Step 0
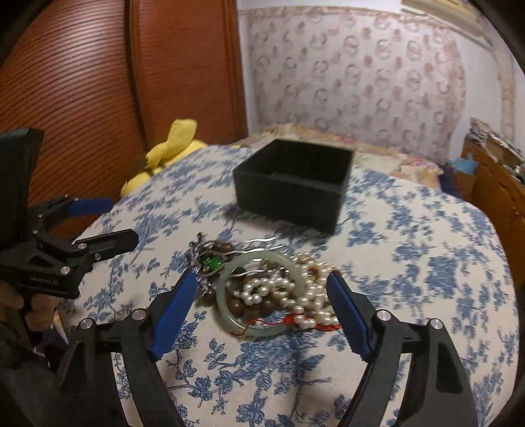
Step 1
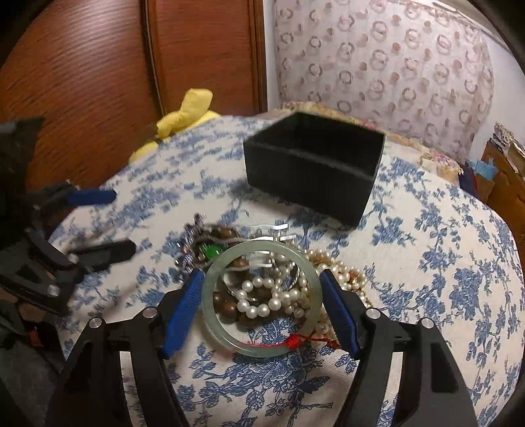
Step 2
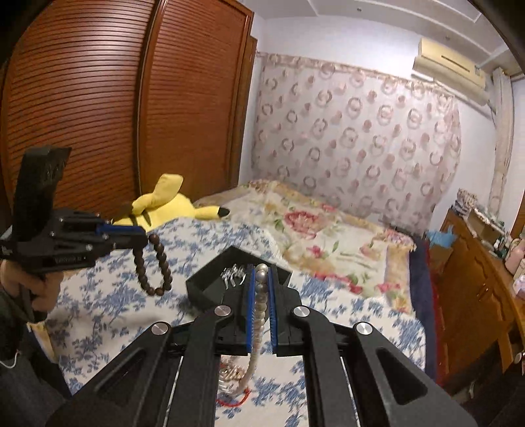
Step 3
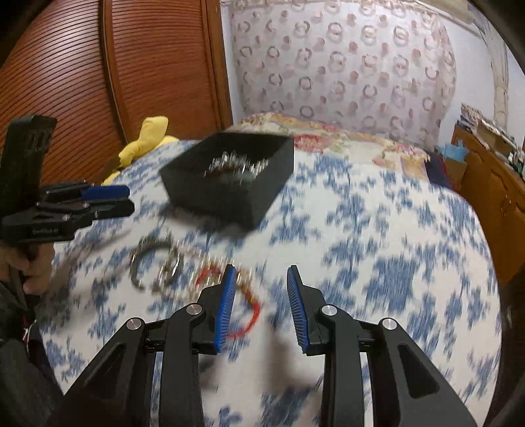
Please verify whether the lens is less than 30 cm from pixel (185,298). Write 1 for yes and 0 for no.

1

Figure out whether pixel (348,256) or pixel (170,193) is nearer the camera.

Pixel (348,256).

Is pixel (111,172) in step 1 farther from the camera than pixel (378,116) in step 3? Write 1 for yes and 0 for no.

0

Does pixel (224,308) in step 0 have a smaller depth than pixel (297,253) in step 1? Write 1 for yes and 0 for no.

0

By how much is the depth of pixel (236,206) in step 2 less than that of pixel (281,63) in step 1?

51.6 cm.

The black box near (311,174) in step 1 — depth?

About 16.7 cm.

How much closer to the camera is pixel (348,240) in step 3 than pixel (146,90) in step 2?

47.8 cm.

